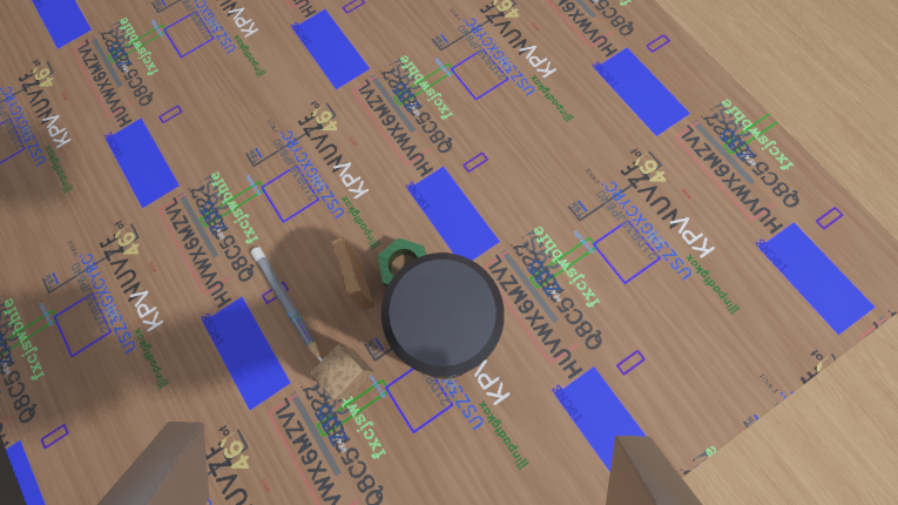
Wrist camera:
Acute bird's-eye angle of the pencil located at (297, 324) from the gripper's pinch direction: 55°
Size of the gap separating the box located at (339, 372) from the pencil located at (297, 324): 8 millimetres
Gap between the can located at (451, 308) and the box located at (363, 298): 25 millimetres
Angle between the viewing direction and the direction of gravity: 14°
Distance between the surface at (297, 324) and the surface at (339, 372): 67 millimetres
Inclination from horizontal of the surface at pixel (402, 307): 0°
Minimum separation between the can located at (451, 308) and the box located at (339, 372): 24 millimetres
